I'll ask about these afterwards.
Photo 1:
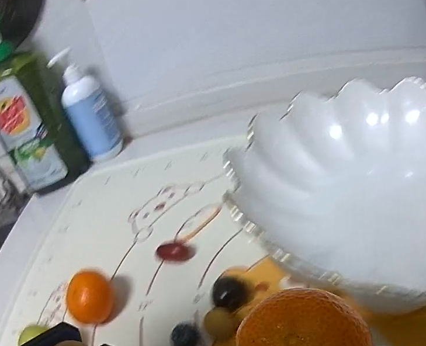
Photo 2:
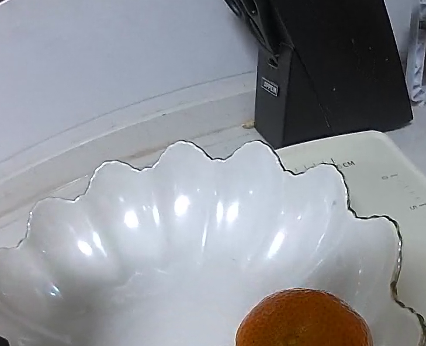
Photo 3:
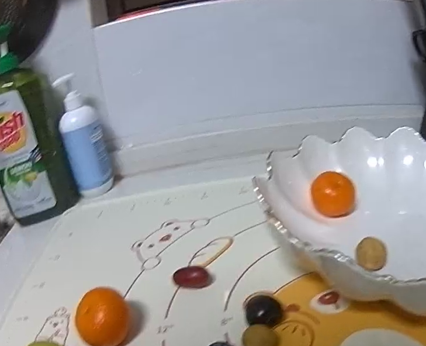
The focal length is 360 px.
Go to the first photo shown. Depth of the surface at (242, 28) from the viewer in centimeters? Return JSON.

{"value_cm": 50.7}

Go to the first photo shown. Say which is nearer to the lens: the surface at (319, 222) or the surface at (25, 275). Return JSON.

{"value": "surface at (319, 222)"}

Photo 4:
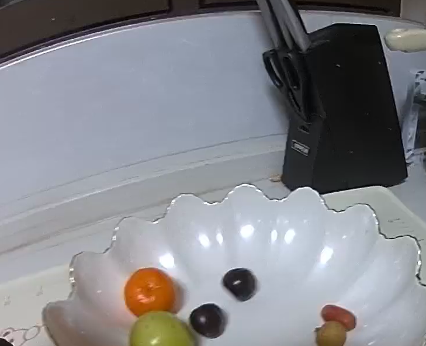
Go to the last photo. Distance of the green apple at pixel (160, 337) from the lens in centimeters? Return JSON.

{"value_cm": 22.8}

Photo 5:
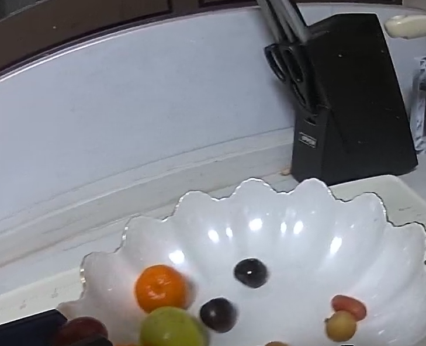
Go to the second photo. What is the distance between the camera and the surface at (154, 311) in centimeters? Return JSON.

{"value_cm": 23.8}

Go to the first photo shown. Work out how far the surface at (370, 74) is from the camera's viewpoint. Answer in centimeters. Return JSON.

{"value_cm": 50.2}

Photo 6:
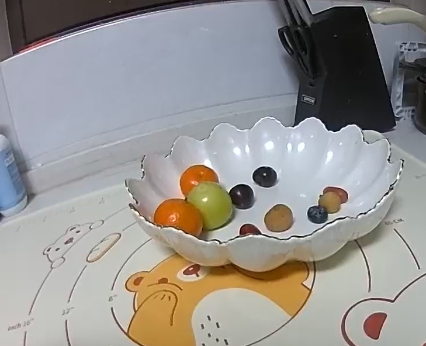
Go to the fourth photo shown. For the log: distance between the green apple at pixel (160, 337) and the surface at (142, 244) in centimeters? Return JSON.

{"value_cm": 12.2}

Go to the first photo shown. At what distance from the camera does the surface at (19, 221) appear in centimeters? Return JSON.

{"value_cm": 52.5}

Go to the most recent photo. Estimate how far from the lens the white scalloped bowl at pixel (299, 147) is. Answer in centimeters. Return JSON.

{"value_cm": 47.4}

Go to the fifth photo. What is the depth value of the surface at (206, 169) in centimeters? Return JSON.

{"value_cm": 52.4}

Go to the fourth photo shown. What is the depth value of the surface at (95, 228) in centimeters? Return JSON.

{"value_cm": 49.0}

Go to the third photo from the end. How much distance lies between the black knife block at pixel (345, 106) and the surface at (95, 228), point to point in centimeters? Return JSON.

{"value_cm": 36.6}

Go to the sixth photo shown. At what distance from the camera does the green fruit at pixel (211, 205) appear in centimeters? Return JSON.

{"value_cm": 36.4}

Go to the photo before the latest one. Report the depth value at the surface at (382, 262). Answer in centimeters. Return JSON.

{"value_cm": 26.4}

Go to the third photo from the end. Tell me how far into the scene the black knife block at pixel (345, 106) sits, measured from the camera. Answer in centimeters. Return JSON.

{"value_cm": 41.3}

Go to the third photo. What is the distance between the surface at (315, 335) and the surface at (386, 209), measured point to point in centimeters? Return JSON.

{"value_cm": 18.4}

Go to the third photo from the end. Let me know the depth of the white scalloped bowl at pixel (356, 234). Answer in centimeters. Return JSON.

{"value_cm": 29.6}

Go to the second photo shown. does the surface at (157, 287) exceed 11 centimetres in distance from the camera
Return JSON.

{"value": true}

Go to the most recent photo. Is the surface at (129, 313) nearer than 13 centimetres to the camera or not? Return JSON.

{"value": false}

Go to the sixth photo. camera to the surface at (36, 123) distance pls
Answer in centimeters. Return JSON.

{"value_cm": 59.1}

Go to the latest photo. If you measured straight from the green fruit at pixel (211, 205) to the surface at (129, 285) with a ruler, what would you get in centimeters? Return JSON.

{"value_cm": 11.4}

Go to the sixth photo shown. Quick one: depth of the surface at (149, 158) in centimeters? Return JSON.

{"value_cm": 43.5}

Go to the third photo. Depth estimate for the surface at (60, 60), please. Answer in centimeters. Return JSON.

{"value_cm": 53.2}

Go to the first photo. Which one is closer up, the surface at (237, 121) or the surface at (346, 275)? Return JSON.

{"value": "surface at (346, 275)"}

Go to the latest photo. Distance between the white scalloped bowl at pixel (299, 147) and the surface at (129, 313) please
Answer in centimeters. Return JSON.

{"value_cm": 30.1}

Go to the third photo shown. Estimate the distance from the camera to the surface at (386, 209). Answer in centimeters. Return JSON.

{"value_cm": 34.9}

